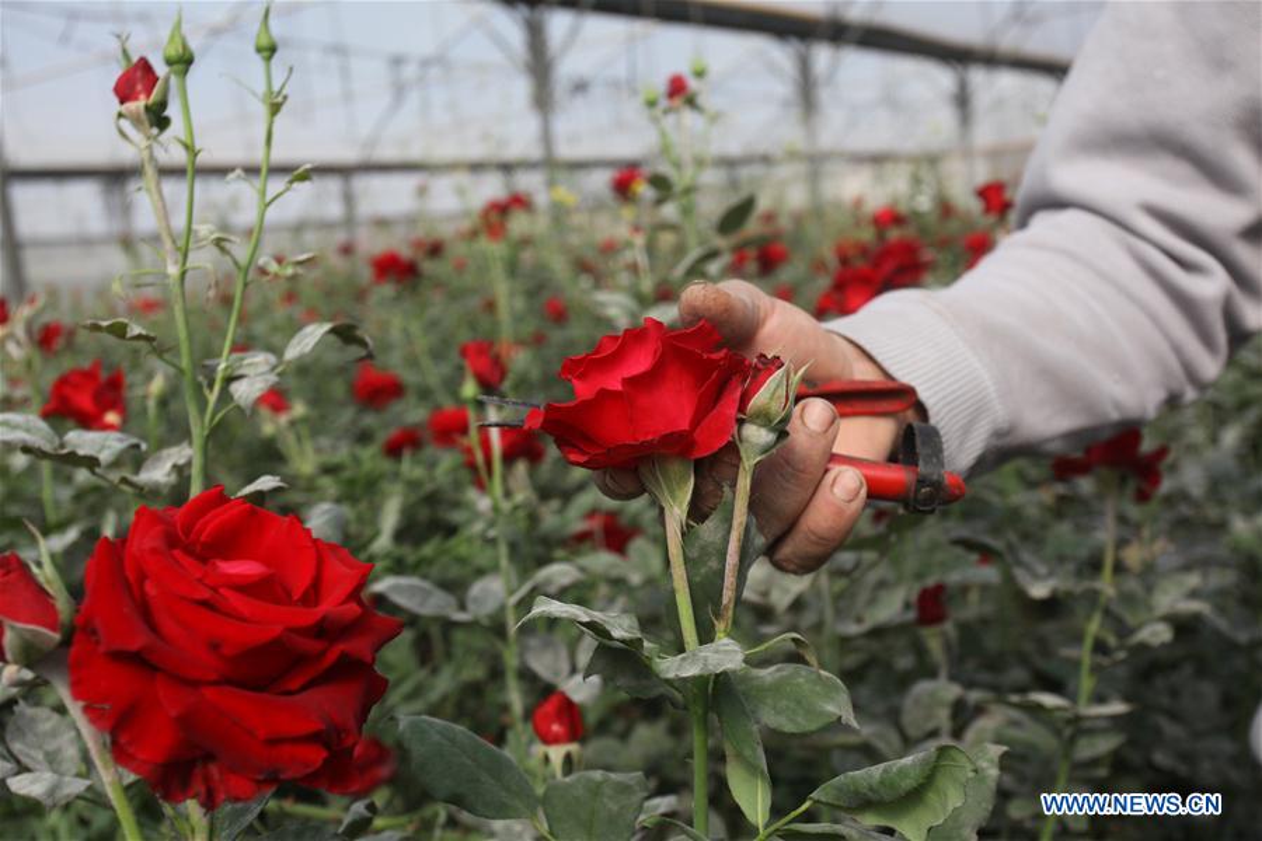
The actual length of the green leaf located at (743, 754) is close to 2 inches.
For the red rose located at (227, 651), the width is 3 inches.
From the look of it, the pruning shears located at (913, 450) are 24 inches from the camera.
